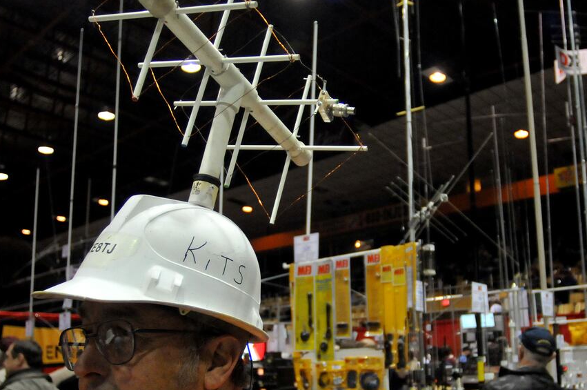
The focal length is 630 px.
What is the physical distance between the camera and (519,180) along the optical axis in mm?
15344

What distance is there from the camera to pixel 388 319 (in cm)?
433

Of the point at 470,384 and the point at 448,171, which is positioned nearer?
the point at 470,384

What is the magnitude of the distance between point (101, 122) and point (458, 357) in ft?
19.9

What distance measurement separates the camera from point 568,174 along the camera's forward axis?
42.6 feet

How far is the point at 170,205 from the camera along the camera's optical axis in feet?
3.69

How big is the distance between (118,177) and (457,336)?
22.7 feet

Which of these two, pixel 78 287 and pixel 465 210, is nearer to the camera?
pixel 78 287

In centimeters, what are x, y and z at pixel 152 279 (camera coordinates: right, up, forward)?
(-21, -13, 99)

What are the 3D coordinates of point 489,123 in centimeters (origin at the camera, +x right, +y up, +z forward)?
(364, 133, 1136)

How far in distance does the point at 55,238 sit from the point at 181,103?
39.9ft

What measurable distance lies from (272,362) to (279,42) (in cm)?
524

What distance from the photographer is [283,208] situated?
198 centimetres

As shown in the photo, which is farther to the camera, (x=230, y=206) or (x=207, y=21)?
(x=230, y=206)

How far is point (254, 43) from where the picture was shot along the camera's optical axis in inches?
77.2

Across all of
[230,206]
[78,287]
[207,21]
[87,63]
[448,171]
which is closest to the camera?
[78,287]

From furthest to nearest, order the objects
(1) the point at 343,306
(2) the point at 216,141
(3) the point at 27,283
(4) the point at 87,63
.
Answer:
1. (3) the point at 27,283
2. (4) the point at 87,63
3. (1) the point at 343,306
4. (2) the point at 216,141

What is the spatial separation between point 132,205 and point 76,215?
1312 cm

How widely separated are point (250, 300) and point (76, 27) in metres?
7.64

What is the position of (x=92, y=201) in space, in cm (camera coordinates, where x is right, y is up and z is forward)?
(-334, -14, 1099)

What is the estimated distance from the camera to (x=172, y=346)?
3.31 ft

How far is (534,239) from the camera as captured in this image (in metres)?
18.5

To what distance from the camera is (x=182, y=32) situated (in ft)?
3.94
